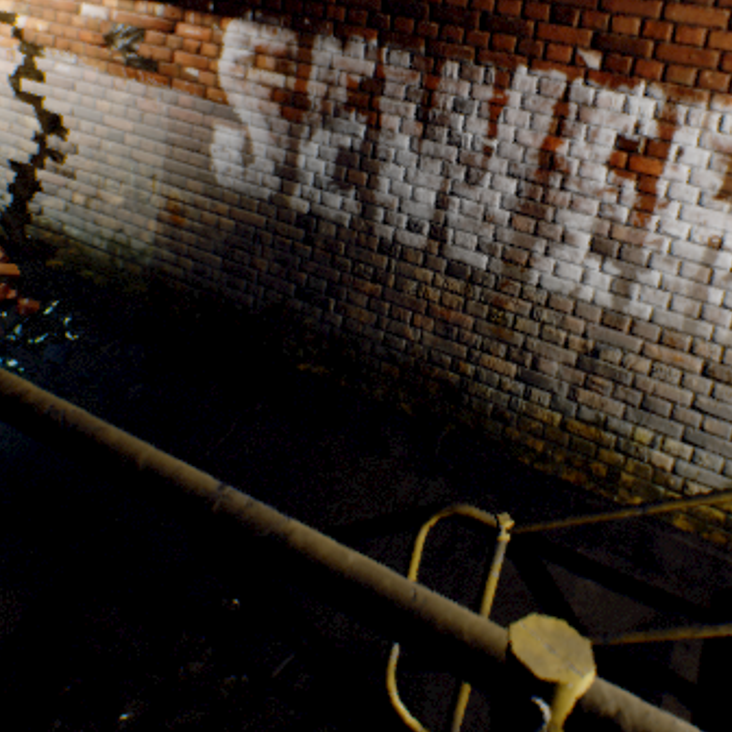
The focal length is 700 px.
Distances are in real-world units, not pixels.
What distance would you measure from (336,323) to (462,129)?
1497 mm

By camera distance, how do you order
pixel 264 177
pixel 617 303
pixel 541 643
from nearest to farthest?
pixel 541 643 → pixel 617 303 → pixel 264 177

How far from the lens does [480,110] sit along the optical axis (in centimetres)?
362

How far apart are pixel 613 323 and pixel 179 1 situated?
3448 mm

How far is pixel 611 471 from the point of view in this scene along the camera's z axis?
382 centimetres

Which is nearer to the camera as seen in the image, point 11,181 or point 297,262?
point 297,262

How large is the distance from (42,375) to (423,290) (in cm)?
273

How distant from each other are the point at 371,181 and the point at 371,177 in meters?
0.03

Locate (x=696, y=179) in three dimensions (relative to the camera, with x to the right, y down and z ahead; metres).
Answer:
(1.62, -0.91, 3.14)

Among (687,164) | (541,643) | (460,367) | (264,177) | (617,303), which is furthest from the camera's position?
(264,177)

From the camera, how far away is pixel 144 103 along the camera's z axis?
193 inches

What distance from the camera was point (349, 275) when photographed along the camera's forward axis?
4384mm

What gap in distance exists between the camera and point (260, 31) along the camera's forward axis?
422 cm

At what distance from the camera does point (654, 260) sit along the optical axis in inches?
133

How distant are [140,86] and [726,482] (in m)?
4.49

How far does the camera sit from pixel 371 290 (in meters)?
4.33

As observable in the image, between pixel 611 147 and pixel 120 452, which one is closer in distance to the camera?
pixel 120 452

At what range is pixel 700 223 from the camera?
320cm

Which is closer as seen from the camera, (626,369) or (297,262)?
(626,369)

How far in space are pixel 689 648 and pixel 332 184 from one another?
3.09 meters

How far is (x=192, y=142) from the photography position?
4.77 m

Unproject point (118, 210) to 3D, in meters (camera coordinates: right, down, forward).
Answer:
(-1.79, -1.19, 5.30)

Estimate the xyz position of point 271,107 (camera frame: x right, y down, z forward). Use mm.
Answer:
(-600, -1663, 4354)
